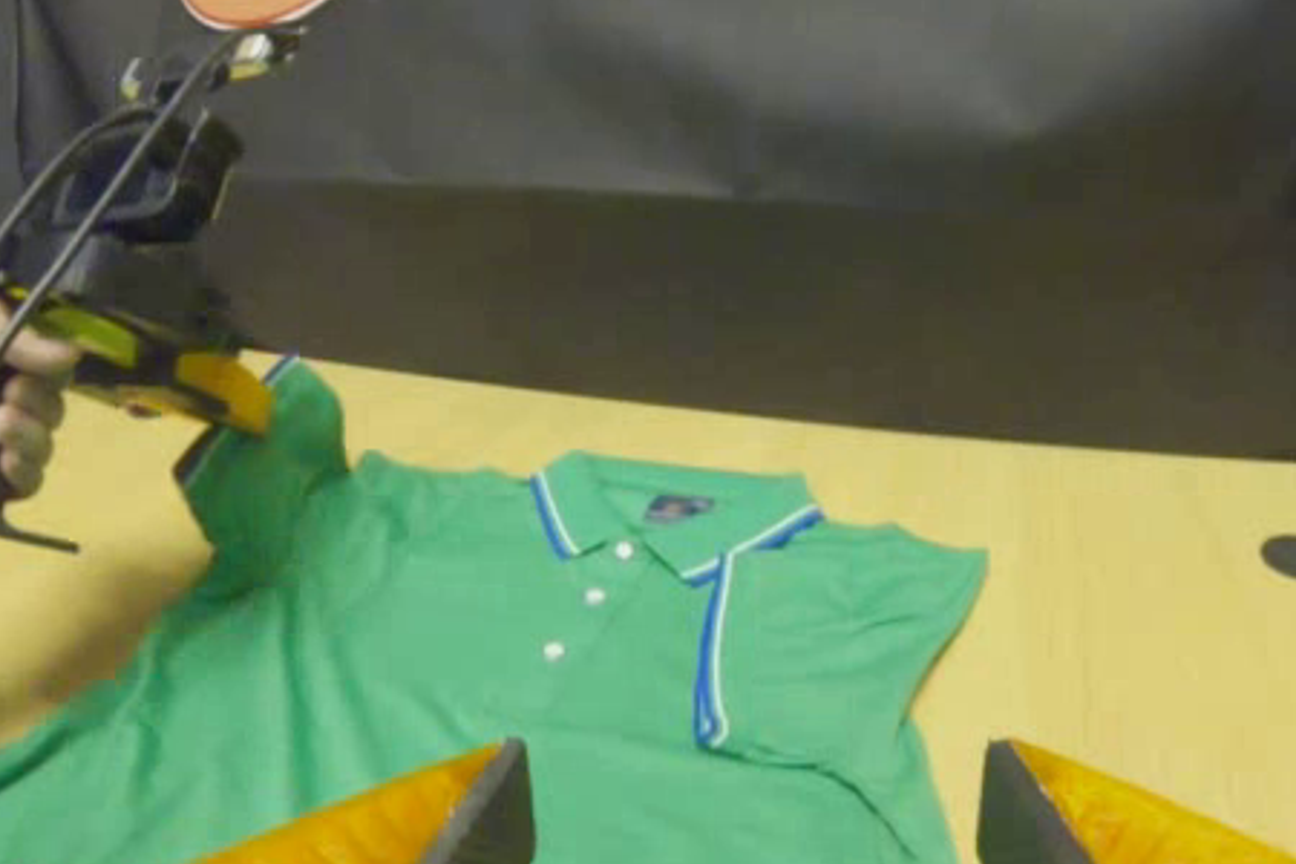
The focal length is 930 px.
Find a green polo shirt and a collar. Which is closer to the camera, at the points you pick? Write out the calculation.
Green polo shirt: at (626, 612), depth ≈ 43.3 cm
Collar: at (588, 488), depth ≈ 53.8 cm
Depths: 43.3 < 53.8
Closer: green polo shirt
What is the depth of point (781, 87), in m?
0.57
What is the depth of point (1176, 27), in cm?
48.9
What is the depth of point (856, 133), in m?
0.57
